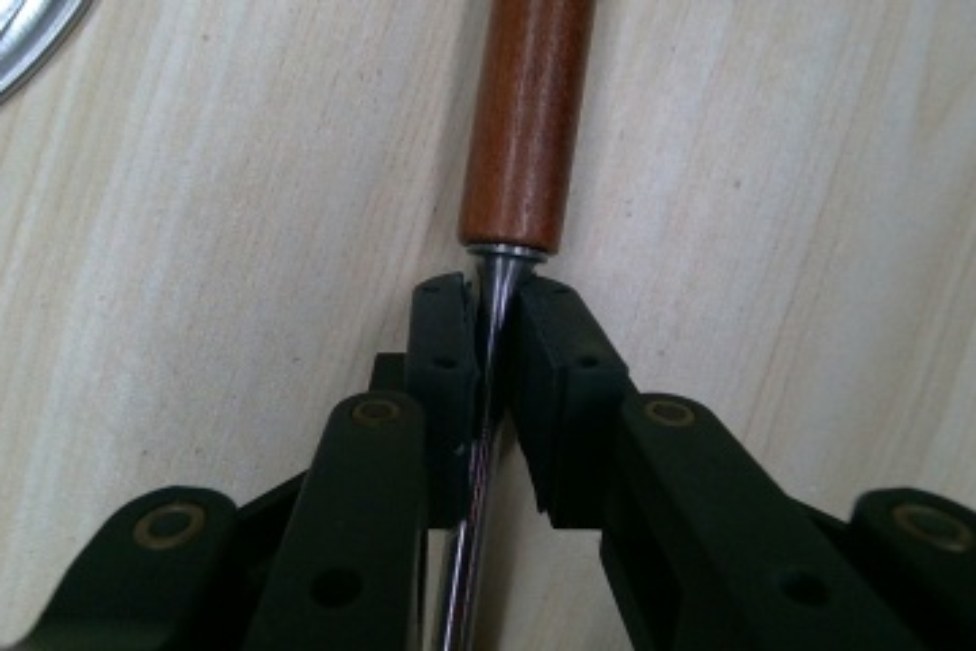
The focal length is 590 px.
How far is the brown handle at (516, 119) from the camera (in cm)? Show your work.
Actual span ≈ 1.6 cm
Endpoints: (475, 113), (577, 128)
Apparent span = √((577 − 475)² + (128 − 113)²) = 103 px
Distance = focal length × actual span / apparent span = 590 × 1.6 / 103 = 9.2 cm
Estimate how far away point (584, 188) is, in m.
0.11
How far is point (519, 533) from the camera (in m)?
0.11
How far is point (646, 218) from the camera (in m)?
0.11
